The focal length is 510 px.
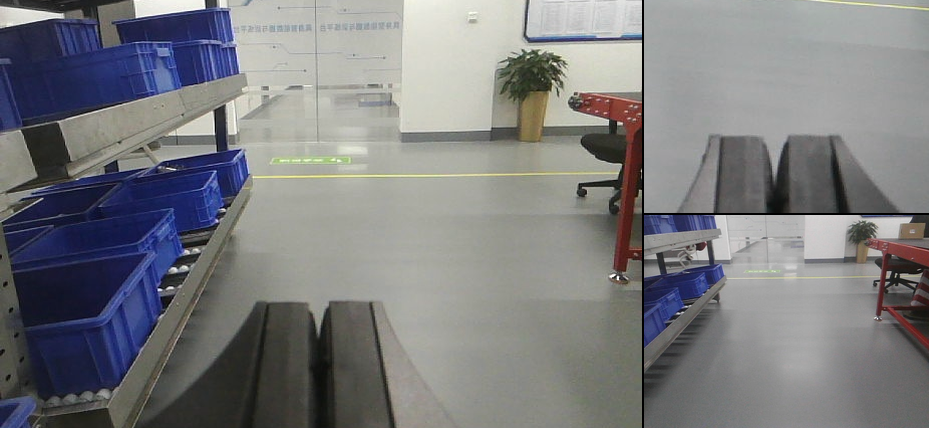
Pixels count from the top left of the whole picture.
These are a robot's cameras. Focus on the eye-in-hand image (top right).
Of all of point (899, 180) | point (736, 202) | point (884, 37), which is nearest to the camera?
point (736, 202)

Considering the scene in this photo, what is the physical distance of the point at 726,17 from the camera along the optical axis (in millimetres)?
3265

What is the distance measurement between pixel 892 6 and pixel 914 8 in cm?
15.4

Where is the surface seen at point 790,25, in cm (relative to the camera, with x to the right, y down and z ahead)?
(2.6, -50.3, 316.7)

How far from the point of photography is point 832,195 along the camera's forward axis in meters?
0.10

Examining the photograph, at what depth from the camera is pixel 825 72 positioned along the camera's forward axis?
254.1cm

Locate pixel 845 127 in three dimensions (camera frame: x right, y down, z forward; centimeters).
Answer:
(23.3, 8.1, 204.3)

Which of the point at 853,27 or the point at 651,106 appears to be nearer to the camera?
the point at 651,106

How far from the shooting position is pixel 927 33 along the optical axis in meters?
3.20

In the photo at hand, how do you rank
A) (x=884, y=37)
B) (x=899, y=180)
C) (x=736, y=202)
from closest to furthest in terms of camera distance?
(x=736, y=202) < (x=899, y=180) < (x=884, y=37)

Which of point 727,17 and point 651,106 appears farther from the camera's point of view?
point 727,17

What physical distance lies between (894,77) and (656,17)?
1547 mm

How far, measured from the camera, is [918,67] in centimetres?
267.1

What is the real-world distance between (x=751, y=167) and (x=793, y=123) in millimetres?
1948

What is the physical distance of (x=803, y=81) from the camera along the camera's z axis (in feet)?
7.95

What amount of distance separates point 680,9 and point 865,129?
71.20 inches

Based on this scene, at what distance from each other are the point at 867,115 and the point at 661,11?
1.76 m

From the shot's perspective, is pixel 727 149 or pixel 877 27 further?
pixel 877 27

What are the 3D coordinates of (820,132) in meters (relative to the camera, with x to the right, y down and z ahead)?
(0.132, 0.099, 1.982)

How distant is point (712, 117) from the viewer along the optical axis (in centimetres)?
205.3

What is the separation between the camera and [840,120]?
2.09 meters

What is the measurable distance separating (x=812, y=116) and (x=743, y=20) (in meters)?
1.33

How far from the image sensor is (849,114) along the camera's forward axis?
2.15m
